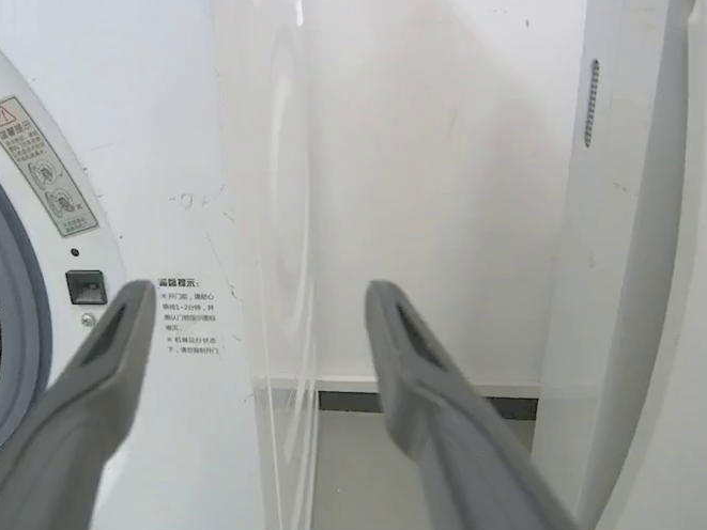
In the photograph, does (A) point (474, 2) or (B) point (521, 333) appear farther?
(B) point (521, 333)

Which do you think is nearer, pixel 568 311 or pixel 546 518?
pixel 546 518

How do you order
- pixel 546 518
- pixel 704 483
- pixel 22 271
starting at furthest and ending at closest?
1. pixel 704 483
2. pixel 22 271
3. pixel 546 518

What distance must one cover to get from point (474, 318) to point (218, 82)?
698 mm

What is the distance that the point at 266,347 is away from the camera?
34.5 cm

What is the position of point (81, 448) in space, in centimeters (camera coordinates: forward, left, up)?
(6.8, 3.8, -2.6)

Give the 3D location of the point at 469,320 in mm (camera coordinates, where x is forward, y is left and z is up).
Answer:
(865, -173, -85)

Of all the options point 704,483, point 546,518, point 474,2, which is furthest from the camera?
point 474,2

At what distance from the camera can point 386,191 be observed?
2.590 feet

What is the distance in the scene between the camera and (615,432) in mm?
561

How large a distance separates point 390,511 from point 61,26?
71.6 centimetres

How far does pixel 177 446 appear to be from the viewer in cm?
31.0

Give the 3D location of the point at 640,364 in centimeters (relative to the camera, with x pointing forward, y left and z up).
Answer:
(52.7, -25.3, -9.0)

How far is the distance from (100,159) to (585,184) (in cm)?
47.6

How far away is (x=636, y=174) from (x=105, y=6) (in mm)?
413

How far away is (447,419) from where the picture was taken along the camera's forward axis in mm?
83

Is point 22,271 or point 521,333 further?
point 521,333

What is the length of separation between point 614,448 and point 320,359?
45.3 centimetres

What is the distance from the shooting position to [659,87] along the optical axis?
424 mm

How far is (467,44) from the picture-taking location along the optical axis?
0.716 meters

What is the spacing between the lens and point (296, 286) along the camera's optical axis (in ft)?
1.829

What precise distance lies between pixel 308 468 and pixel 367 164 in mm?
425

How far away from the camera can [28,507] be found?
0.058 m
